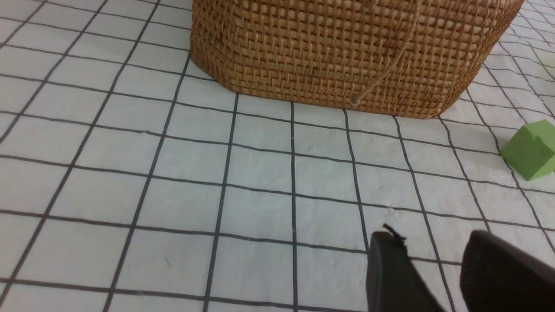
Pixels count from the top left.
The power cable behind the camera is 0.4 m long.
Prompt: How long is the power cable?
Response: 0.4 m

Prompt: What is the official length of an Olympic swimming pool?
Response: An Olympic swimming pool is 50 meters long.

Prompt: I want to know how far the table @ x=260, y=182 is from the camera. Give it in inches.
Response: 10.6 in.

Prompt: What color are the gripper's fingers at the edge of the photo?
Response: The gripper's fingers are black.

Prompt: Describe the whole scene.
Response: A brown woven basket stands on a white surface marked with a grid of dark lines. A green angular object sits near the right edge. Part of a dark gripper shows in the lower right corner.

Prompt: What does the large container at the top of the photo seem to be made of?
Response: Woven wicker or similar material

